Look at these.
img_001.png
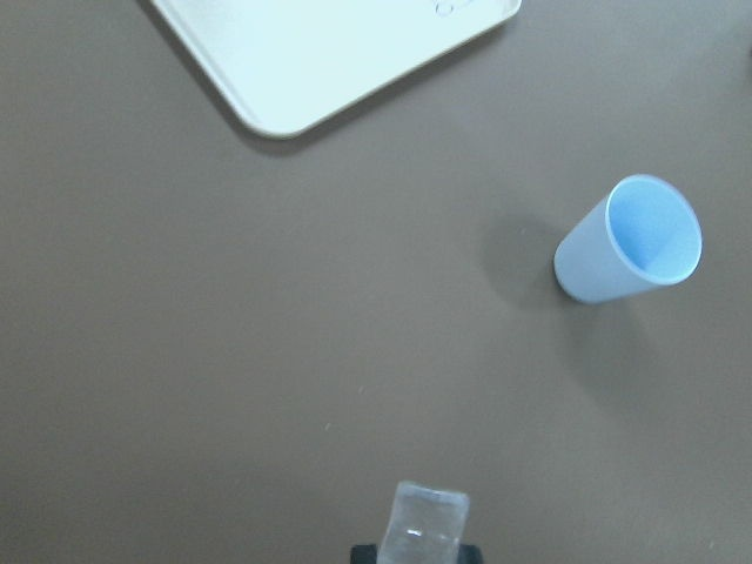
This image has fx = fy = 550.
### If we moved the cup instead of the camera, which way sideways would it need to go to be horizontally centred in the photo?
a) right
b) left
b)

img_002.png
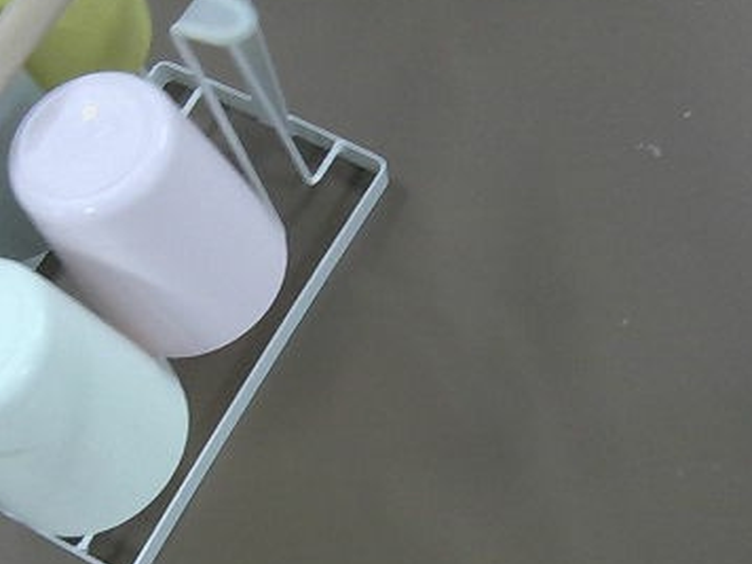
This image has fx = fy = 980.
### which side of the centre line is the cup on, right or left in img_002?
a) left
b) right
a)

